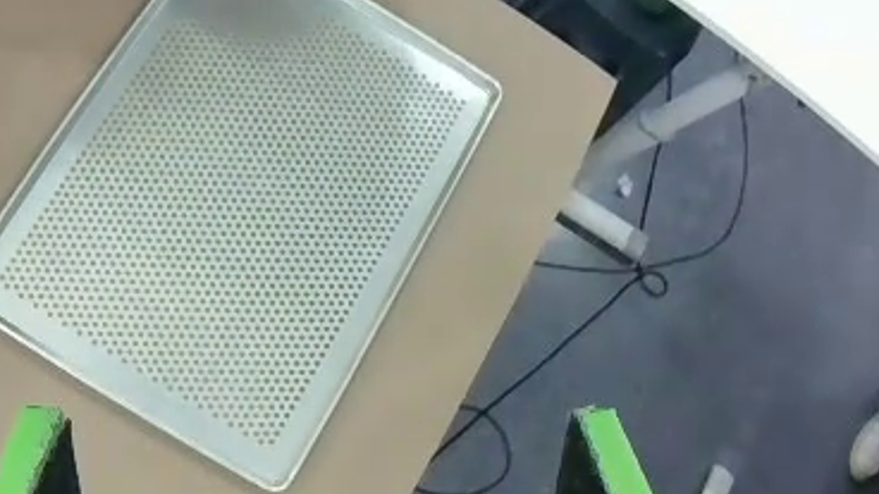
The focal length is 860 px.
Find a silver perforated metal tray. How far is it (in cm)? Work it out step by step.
Location: (213, 230)
Endpoints: (80, 102), (392, 292)
Size in the image = sqrt((392 - 80)^2 + (292 - 102)^2) = 365 px
True size: about 30.5 cm
Depth = focal length * true size / size in the image = 860 * 30.5 / 365 = 71.9 cm
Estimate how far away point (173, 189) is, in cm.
69.9
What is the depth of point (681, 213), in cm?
176.4
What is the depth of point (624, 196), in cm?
174.7
